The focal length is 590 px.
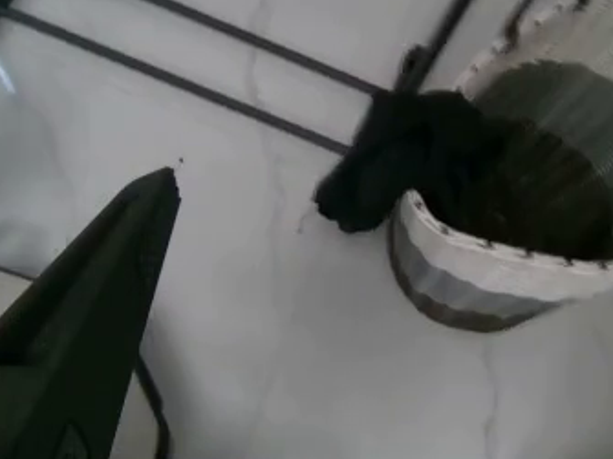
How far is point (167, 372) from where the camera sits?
928 millimetres

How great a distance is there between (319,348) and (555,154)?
0.521 meters

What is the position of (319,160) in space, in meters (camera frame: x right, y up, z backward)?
(0.024, 0.125, -1.063)

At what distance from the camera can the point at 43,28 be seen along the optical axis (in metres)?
1.051

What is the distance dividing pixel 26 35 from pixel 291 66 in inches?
18.24

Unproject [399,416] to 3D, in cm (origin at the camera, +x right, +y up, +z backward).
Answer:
(15.0, -29.8, -95.2)

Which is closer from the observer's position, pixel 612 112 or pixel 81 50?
pixel 612 112

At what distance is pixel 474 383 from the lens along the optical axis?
3.228 ft

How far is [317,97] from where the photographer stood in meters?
1.099

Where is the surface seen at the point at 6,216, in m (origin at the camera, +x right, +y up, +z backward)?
(-0.464, 0.021, -0.953)

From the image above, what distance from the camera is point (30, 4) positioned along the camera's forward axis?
1067 mm

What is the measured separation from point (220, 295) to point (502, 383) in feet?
1.618

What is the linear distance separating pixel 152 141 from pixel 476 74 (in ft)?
1.955

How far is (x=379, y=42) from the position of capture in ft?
3.805

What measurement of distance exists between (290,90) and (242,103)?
0.094 m

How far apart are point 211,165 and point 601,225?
26.15 inches

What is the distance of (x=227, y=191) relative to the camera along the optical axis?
102.2 cm

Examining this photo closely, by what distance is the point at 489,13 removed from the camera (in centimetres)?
123.0

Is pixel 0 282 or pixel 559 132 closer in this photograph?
pixel 0 282

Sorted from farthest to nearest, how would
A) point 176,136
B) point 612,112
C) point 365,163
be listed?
point 176,136, point 612,112, point 365,163

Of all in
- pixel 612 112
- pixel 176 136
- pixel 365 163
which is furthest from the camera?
pixel 176 136

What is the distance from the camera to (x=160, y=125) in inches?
40.86

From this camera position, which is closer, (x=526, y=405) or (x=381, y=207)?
(x=381, y=207)
